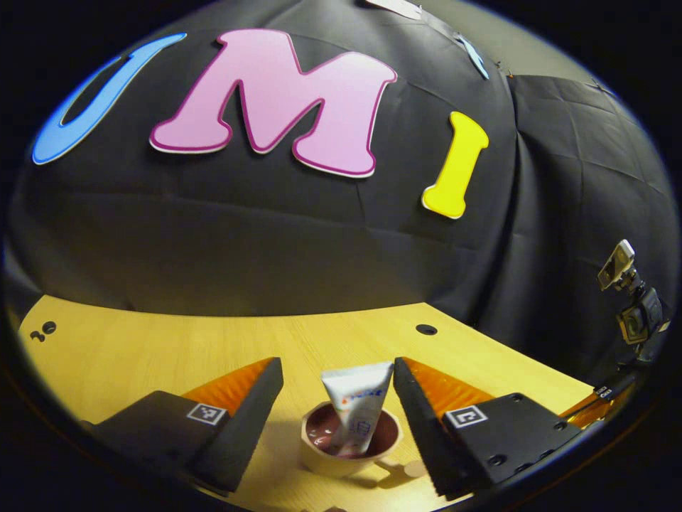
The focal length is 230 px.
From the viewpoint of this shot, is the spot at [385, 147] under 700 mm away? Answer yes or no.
yes

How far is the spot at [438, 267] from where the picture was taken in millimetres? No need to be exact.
roughly 566 mm

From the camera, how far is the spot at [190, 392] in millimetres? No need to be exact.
roughly 76 mm

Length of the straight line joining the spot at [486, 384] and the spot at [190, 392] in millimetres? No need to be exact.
roughly 427 mm

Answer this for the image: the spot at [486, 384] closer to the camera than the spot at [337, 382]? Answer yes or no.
no

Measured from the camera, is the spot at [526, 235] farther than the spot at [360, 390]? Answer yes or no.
yes

